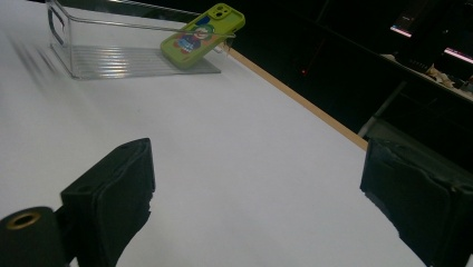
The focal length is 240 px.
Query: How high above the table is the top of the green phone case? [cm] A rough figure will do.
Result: The top of the green phone case is 10 cm above the table.
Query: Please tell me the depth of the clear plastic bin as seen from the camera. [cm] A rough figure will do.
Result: From the lens, the clear plastic bin is about 28 cm away.
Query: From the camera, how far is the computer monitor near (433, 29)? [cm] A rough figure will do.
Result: The camera is separated from the computer monitor near (433, 29) by 98 cm.
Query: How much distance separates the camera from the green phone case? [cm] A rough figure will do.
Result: From the viewpoint of this photo, the green phone case is 39 cm away.
